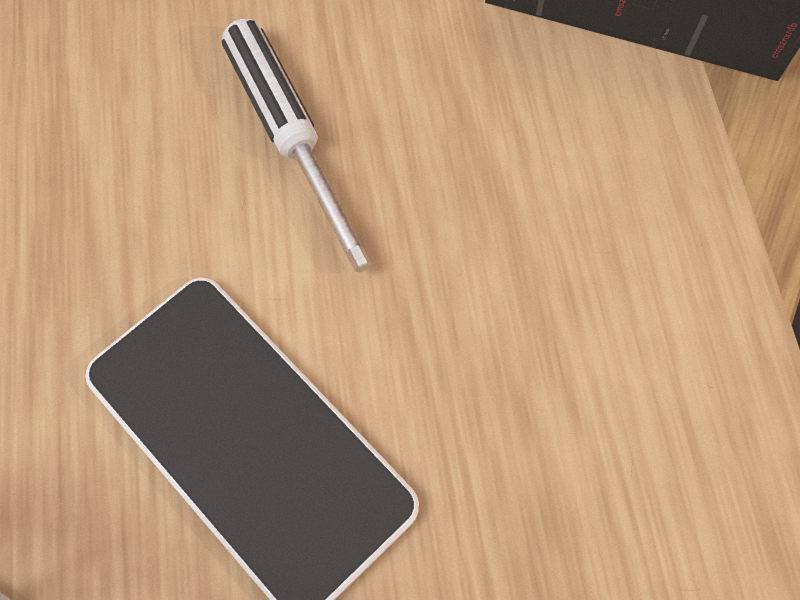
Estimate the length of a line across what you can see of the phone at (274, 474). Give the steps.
True size ≈ 14.8 cm
Endpoints: (134, 326), (365, 569)
Size in pixels = √((365 - 134)² + (569 - 326)²) = 335 px
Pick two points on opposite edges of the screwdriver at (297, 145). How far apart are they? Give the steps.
True size ≈ 1.9 cm
Endpoints: (282, 154), (317, 136)
Size in pixels = √((317 - 282)² + (154 - 136)²) = 39 px
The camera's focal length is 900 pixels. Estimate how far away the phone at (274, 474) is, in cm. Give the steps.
Depth = focal length · true size / size in pixels = 900 · 14.8 / 335 = 39.8 cm
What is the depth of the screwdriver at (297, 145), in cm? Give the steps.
Depth = focal length · true size / size in pixels = 900 · 1.9 / 39 = 43.8 cm
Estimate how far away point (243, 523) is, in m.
0.370
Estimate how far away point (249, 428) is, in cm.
38.5
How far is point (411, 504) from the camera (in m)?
0.373
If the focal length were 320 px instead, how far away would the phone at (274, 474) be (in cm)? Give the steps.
Depth = focal length · true size / size in pixels = 320 · 14.8 / 335 = 14.1 cm
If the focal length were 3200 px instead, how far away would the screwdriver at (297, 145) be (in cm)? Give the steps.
Depth = focal length · true size / size in pixels = 3200 · 1.9 / 39 = 155.9 cm
